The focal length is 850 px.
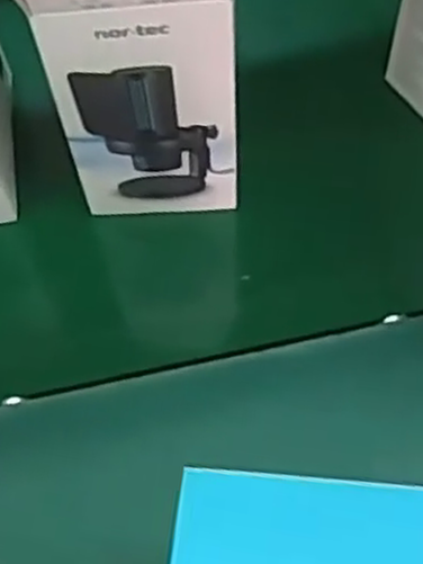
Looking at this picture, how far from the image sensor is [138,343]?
860mm

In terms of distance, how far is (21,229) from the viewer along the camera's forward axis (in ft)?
2.469

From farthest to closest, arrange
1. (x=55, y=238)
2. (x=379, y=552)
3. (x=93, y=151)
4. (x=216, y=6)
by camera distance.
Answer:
(x=55, y=238)
(x=93, y=151)
(x=216, y=6)
(x=379, y=552)

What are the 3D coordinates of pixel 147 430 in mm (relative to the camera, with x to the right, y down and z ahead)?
(-47, 108, 624)

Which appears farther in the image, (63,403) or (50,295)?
(50,295)

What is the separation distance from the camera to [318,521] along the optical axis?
0.326 metres

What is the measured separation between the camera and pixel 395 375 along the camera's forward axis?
0.610m

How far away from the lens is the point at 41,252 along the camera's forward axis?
2.541 ft

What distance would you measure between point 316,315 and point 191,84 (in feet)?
1.215

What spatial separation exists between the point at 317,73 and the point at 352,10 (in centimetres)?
6.7

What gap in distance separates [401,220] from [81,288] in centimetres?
31.0

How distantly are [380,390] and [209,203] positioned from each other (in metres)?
0.184

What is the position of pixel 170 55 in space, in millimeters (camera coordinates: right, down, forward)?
(-24, -134, 499)

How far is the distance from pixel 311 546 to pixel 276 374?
0.991 ft

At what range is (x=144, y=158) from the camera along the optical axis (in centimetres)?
59.7

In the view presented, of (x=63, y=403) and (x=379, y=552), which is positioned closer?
(x=379, y=552)

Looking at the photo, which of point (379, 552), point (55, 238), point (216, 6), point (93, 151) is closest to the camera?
point (379, 552)

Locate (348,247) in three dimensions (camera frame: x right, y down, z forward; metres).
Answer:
(0.133, -0.035, 0.845)

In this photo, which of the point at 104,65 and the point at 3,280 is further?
the point at 3,280

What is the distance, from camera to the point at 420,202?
0.807 metres

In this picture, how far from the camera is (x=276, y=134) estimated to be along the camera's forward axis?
869 mm

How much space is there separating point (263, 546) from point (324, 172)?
0.579 m

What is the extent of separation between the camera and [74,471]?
2.018ft
